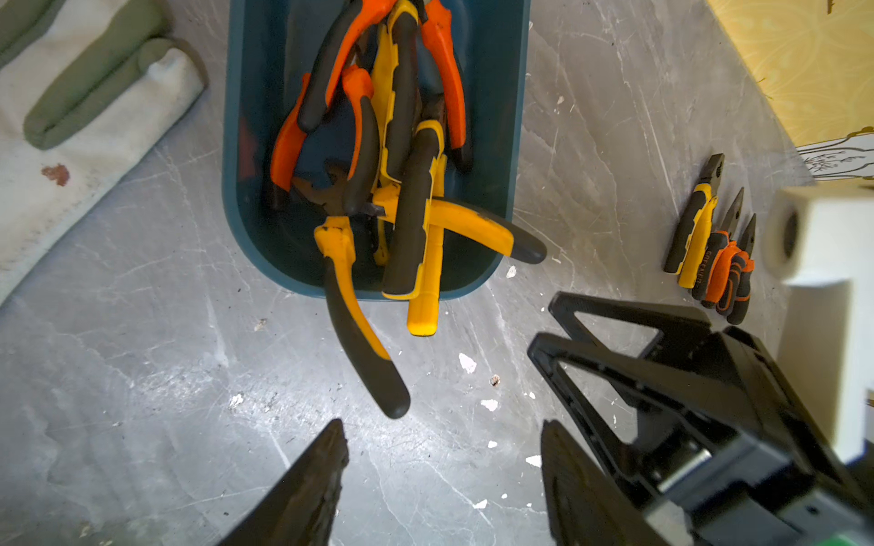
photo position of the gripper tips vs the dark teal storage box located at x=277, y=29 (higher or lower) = lower
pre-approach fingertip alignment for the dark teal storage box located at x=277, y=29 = left: 10.2 centimetres, up: 12.5 centimetres
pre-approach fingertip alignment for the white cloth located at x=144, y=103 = left: 16.4 centimetres, up: 8.6 centimetres
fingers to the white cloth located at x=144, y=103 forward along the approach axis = 12.6 centimetres
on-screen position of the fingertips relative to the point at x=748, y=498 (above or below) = above
